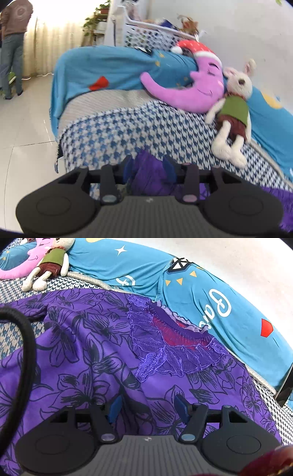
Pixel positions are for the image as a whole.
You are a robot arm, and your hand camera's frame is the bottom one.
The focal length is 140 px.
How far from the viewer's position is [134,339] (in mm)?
246

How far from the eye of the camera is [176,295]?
0.345 m

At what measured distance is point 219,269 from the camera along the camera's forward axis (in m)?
0.324

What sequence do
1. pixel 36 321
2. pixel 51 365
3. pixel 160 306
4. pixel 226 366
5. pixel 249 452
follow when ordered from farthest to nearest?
pixel 160 306
pixel 226 366
pixel 36 321
pixel 51 365
pixel 249 452

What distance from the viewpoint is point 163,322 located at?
30.4 centimetres

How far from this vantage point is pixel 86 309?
0.255m

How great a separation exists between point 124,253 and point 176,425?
0.493 metres

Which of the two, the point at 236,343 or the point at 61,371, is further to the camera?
the point at 236,343

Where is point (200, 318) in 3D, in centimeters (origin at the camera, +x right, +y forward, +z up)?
(15.1, 35.3, 13.3)

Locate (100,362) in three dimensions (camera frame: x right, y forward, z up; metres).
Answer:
(-0.063, 0.174, 0.004)

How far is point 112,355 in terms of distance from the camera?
176mm

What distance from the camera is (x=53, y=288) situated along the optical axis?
0.300 metres

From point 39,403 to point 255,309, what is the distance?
1.775 feet

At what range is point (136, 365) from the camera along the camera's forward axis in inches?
8.41

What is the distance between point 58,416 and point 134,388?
10.9cm

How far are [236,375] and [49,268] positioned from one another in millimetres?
656

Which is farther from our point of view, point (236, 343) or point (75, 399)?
point (236, 343)
